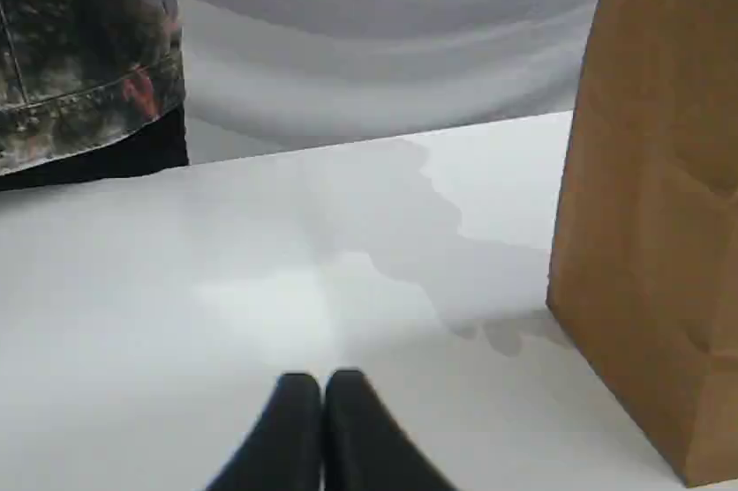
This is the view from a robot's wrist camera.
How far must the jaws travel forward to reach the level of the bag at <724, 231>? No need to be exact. roughly 6 inches
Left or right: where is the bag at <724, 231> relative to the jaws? right
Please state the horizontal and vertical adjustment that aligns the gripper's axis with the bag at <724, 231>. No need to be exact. 6 inches right, 1 inch down
